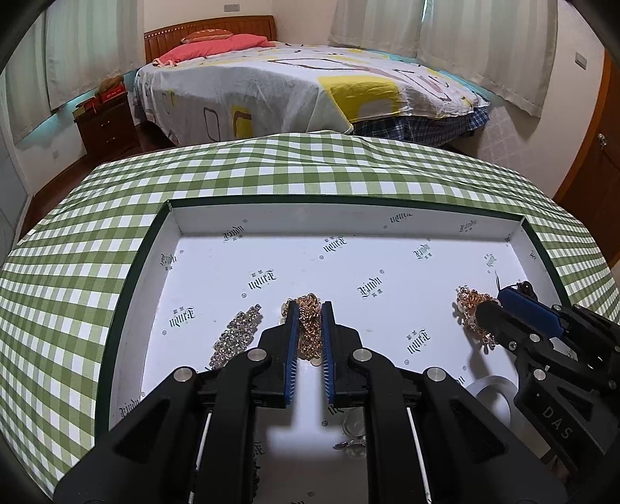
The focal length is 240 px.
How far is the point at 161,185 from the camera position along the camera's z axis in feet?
0.70

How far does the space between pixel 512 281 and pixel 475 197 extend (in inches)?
4.30

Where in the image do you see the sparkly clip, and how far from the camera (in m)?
(236,335), 0.127 m

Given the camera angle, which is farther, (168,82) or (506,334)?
(168,82)

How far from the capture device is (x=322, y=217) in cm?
17.1

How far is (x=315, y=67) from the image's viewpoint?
39.6cm

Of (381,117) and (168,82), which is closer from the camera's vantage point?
(381,117)

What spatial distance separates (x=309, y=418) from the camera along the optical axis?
0.10 m

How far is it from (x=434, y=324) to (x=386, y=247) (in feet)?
0.23

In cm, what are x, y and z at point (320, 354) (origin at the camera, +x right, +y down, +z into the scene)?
(0.6, 5.8, 12.5)

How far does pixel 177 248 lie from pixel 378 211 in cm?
15.6

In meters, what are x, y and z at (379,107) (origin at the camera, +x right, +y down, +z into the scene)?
(0.137, -0.279, 0.396)

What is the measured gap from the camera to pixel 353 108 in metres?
0.35

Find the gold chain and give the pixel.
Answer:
(310, 330)

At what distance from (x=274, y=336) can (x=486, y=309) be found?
0.12 m

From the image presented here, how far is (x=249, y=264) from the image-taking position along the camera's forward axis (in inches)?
6.35

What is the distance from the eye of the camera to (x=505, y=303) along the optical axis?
0.397 feet

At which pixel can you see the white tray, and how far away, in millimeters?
(349, 225), 177 millimeters

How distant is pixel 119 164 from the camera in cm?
30.5
